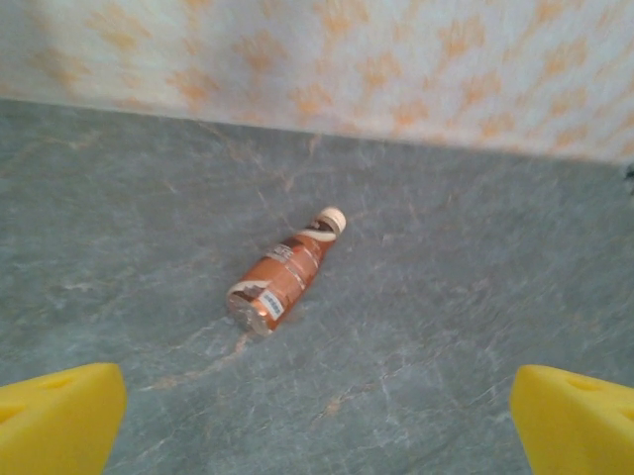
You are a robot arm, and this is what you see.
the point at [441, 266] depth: 50 centimetres.
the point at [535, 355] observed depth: 48 centimetres.
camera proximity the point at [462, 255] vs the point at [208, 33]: The point at [208, 33].
